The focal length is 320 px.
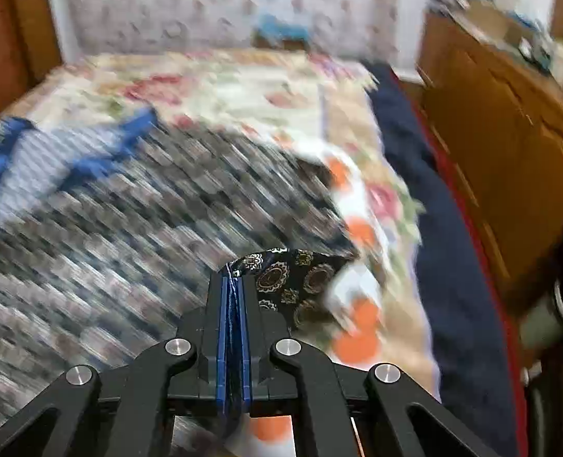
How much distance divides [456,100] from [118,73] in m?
1.623

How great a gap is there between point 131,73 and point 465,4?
1.699m

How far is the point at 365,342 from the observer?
17.8 centimetres

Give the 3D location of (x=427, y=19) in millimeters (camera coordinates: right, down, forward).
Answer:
(996, -1280, 1568)

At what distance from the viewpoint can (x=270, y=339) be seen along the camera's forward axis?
8.4 cm

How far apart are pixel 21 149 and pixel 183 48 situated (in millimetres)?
1900

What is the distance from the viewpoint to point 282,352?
2.97 inches

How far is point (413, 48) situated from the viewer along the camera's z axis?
174.0 cm

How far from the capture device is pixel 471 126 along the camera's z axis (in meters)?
1.278

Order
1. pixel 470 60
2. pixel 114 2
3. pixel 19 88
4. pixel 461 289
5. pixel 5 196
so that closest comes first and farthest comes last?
pixel 5 196
pixel 461 289
pixel 19 88
pixel 470 60
pixel 114 2

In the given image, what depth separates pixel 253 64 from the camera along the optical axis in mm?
1120

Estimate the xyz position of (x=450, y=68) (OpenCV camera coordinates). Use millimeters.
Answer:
(960, -828, 1411)

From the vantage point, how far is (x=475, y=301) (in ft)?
1.563

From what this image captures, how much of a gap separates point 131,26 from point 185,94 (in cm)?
131.1

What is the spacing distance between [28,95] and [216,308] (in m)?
1.340

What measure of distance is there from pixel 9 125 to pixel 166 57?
108.2cm

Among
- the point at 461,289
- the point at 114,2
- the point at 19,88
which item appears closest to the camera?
the point at 461,289

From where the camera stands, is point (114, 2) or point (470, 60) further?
point (114, 2)

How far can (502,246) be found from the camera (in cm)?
106.3

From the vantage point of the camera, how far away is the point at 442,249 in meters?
0.558

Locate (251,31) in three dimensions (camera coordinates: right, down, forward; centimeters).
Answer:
(-14.6, -122.7, 172.3)

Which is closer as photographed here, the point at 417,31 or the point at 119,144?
the point at 119,144
